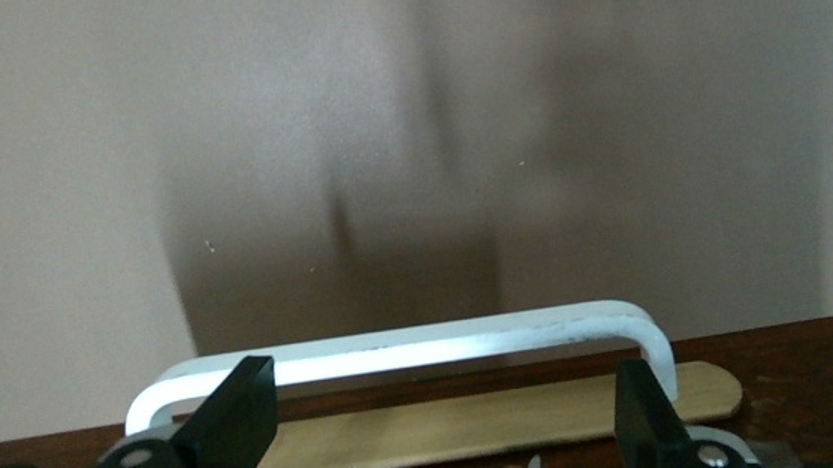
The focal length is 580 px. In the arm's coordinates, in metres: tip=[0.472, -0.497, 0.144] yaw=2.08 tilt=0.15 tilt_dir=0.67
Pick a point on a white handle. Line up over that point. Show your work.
White handle: pixel (467, 340)
Where the gripper would land: (447, 359)
Error right in the image ~ 0.007 m
Error up in the image ~ 0.006 m
Image right, in the arm's axes = (cos(yaw), sin(yaw)) = (cos(2.08), sin(2.08)) = (-0.487, 0.873)
Image up, in the arm's axes = (-sin(yaw), cos(yaw)) = (-0.873, -0.487)
Move = error right * image right + error up * image up = 0.007 * (-0.487, 0.873) + 0.006 * (-0.873, -0.487) = (-0.009, 0.003) m
New position = tip + move = (0.472, -0.497) + (-0.009, 0.003) = (0.463, -0.494) m
Length of the move = sqrt((-0.009)**2 + 0.003**2) = 0.009 m
Lined up before moving (within 0.02 m)? 0.009 < 0.02, so yes
